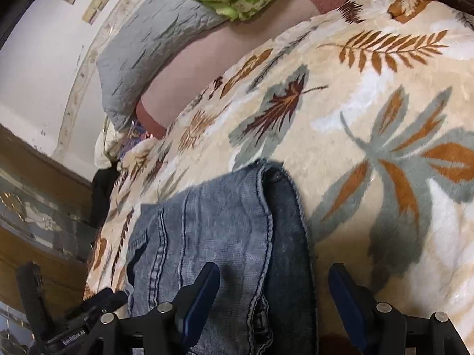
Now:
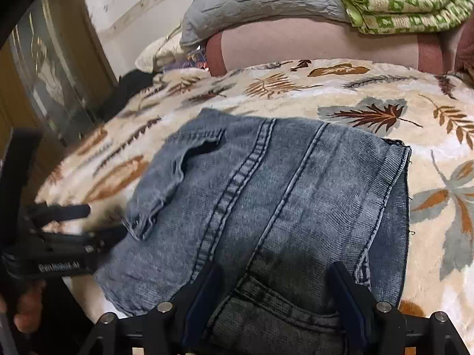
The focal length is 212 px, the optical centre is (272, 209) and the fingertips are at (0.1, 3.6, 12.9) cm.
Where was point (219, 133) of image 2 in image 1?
[144, 235]
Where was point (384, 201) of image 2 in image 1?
[268, 235]
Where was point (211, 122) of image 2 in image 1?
[143, 223]
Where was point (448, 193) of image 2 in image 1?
[367, 166]
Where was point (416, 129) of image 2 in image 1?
[320, 95]
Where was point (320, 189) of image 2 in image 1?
[197, 260]
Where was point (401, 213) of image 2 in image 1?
[297, 239]
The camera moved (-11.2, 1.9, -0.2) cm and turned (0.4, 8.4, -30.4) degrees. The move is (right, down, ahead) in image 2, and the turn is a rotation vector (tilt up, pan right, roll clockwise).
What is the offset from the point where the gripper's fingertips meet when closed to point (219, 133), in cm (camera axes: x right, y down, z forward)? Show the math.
Match in image 1: (144, 235)
Lens distortion: too large to triangulate
Estimated depth ≈ 17.7 cm
Right of the camera ≈ -4.8 cm
Down from the camera ≈ -6.9 cm
Offset = (right, down, depth) - fingertips = (-4.8, -6.9, 17.7) - (0.1, 3.6, 12.9) = (-4.9, -10.5, 4.8) cm
Would the fingertips close on that exact spot? no
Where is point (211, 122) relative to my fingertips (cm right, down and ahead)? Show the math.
Match in image 1: (143, 223)
Lens distortion: too large to triangulate
Estimated depth ≈ 20.0 cm
Right of the camera ≈ -6.3 cm
Down from the camera ≈ -9.1 cm
Offset = (right, down, depth) - fingertips = (-6.3, -9.1, 20.0) - (0.1, 3.6, 12.9) = (-6.4, -12.7, 7.1) cm
Would the fingertips close on that exact spot? no
